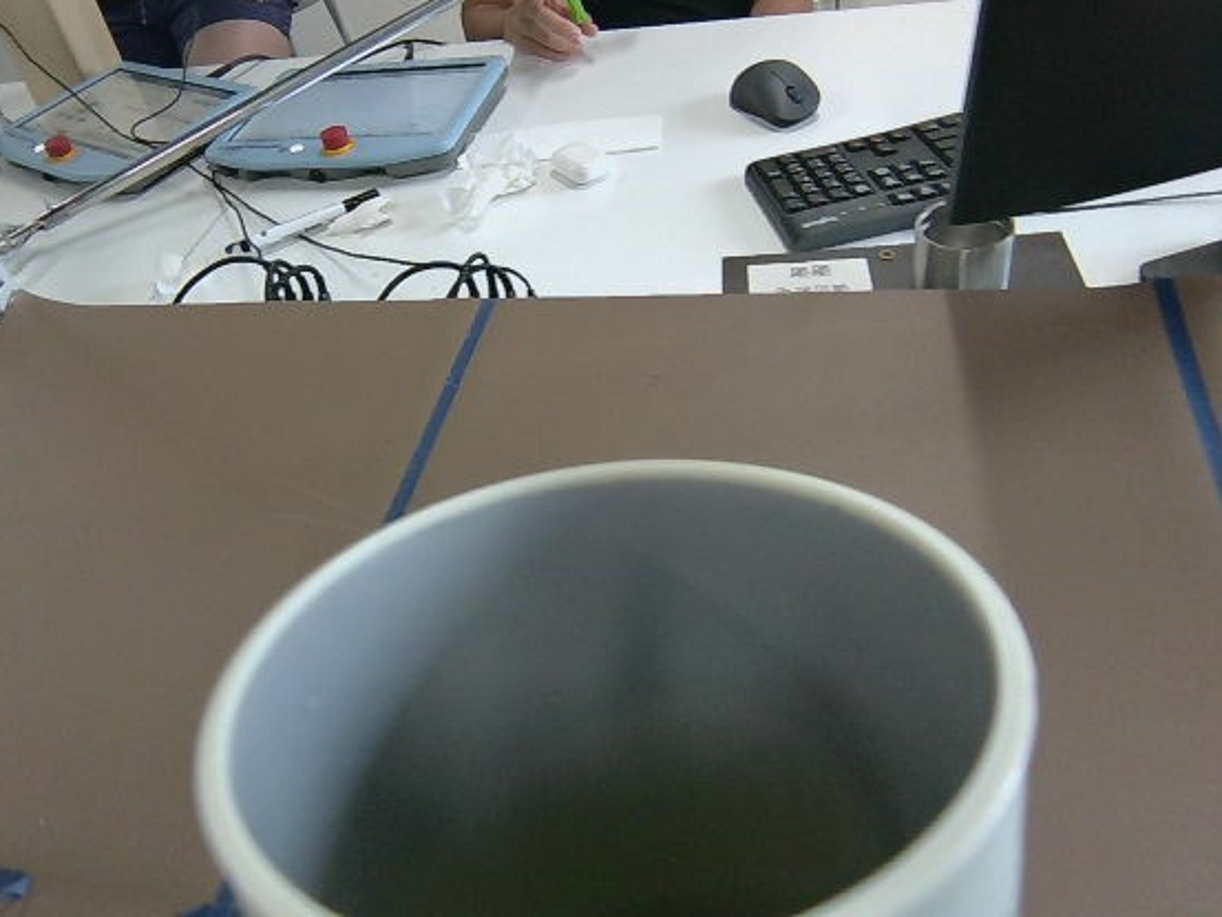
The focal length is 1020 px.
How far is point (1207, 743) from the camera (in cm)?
38.2
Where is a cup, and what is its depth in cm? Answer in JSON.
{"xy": [637, 686], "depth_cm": 12.5}
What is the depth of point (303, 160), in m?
1.058
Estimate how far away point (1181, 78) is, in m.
0.562
